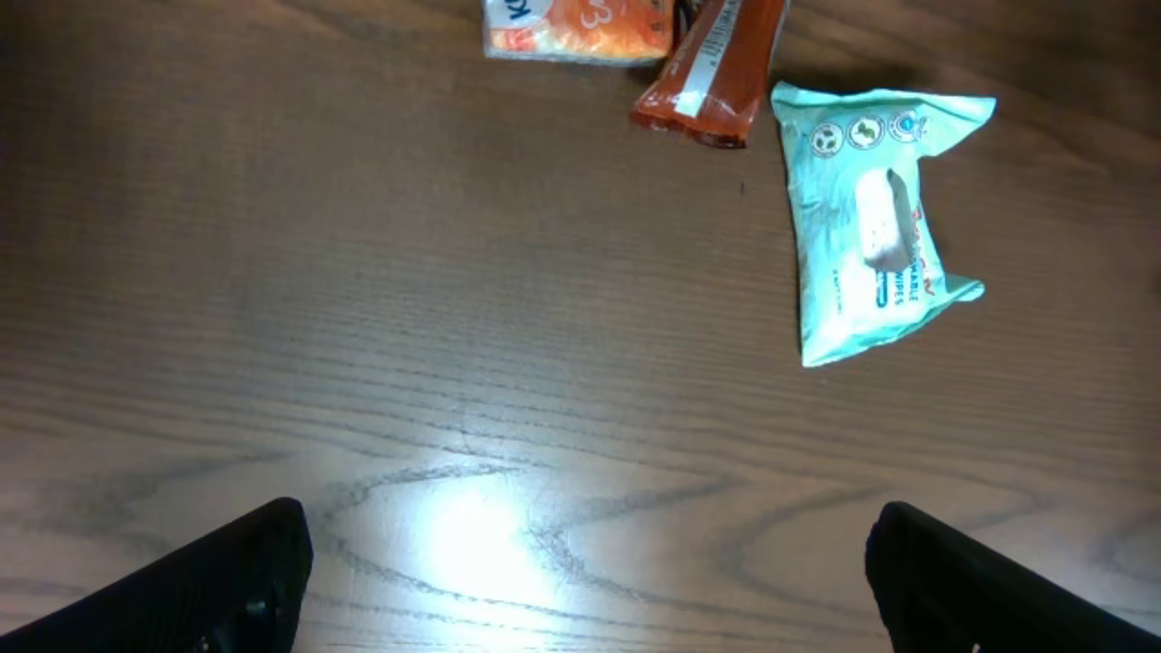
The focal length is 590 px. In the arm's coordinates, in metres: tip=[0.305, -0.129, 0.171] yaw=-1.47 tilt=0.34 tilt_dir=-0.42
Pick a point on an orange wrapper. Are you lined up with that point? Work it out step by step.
Orange wrapper: at (699, 102)
Spot straight below the gripper: (515, 335)
Error right in the image ≈ 0.068 m
Error up in the image ≈ 0.098 m
Image right, in the arm's axes = (cos(yaw), sin(yaw)) = (cos(-1.47), sin(-1.47)) = (0.101, -0.995)
Image up, in the arm's axes = (-sin(yaw), cos(yaw)) = (0.995, 0.101)
Move = error right × image right + error up × image up = 0.068 × (0.101, -0.995) + 0.098 × (0.995, 0.101) = (0.104, -0.058) m
New position = tip + move = (0.305, -0.129) + (0.104, -0.058) = (0.409, -0.187) m
Distance to move = √(0.104² + (-0.058)²) = 0.119 m
Lined up (within 0.02 m)? 0.119 ≥ 0.02, so no
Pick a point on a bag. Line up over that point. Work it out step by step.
Bag: at (877, 289)
Spot straight below the gripper: (515, 335)
Error right in the image ≈ 0.158 m
Error up in the image ≈ 0.024 m
Image right, in the arm's axes = (cos(yaw), sin(yaw)) = (cos(-1.47), sin(-1.47)) = (0.101, -0.995)
Image up, in the arm's axes = (-sin(yaw), cos(yaw)) = (0.995, 0.101)
Move = error right × image right + error up × image up = 0.158 × (0.101, -0.995) + 0.024 × (0.995, 0.101) = (0.040, -0.155) m
New position = tip + move = (0.305, -0.129) + (0.040, -0.155) = (0.345, -0.284) m
Distance to move = √(0.040² + (-0.155)²) = 0.160 m
Lined up before the move (within 0.02 m)? 0.160 ≥ 0.02, so no
